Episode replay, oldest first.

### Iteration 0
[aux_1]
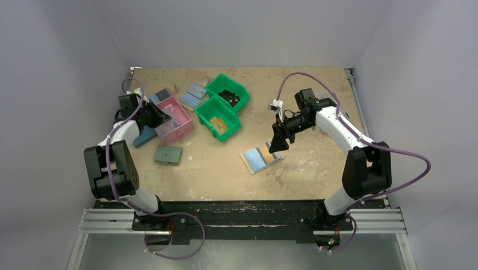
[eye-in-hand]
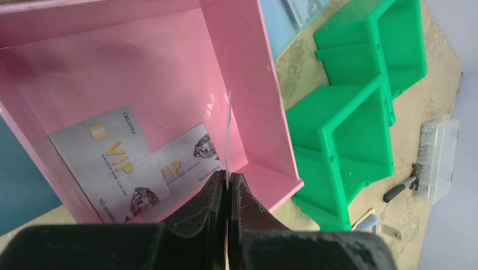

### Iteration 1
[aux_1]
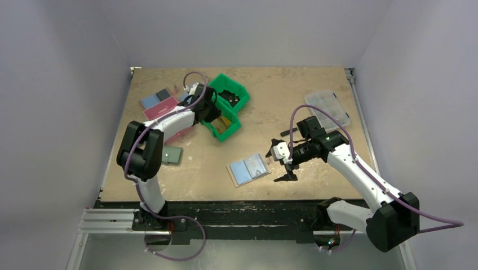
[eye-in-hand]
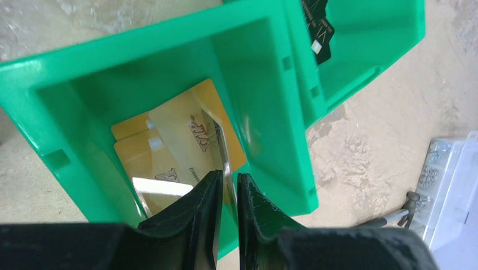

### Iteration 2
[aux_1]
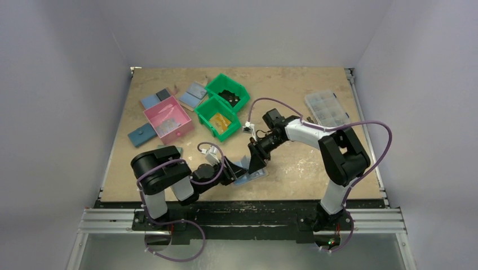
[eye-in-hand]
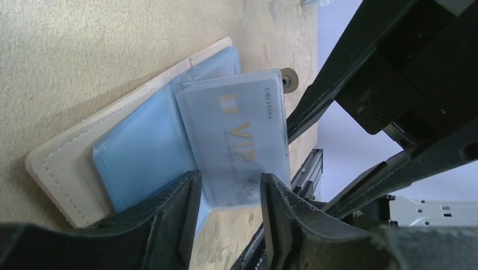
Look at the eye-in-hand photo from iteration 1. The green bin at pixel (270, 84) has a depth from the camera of 141 millimeters.
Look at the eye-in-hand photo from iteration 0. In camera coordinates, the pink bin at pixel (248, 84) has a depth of 208 millimeters.
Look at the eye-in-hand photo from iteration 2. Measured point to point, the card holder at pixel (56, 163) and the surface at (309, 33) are 523 millimeters apart.
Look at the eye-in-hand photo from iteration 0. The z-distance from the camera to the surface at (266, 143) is 225 millimeters.
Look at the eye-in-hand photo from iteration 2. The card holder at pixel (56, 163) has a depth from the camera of 86 millimeters.
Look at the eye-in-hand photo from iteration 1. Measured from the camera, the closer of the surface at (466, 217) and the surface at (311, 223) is the surface at (311, 223).
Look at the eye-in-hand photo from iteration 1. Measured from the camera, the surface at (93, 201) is 99 millimeters away.
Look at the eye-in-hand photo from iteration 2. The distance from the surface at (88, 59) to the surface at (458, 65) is 167 millimeters.
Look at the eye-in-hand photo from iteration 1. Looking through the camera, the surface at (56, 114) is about 91 millimeters away.
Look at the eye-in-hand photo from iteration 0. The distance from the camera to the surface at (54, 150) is 153 millimeters.
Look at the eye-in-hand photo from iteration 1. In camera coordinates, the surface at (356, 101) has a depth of 288 millimeters.
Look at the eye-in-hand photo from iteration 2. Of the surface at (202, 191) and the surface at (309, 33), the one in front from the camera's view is the surface at (202, 191).
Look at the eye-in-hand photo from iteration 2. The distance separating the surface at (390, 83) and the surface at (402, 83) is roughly 7 millimeters.
